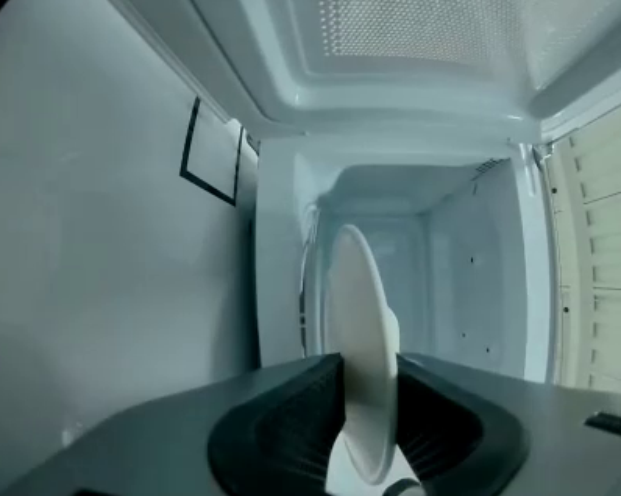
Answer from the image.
Need depth of the point at x=372, y=407 from the camera. [mm]
Answer: It's 84 mm away.
What distance separates the point at x=432, y=389 from the camera in mm?
Answer: The camera is 58 mm from the point at x=432, y=389.
What's the camera depth reading for the point at x=395, y=393 in mm?
Answer: Looks like 78 mm.
please estimate depth for the point at x=498, y=415
[mm]
Answer: Estimated at 39 mm.
The point at x=395, y=393 to the point at x=498, y=415, how far in mm?
Answer: Estimated: 44 mm.
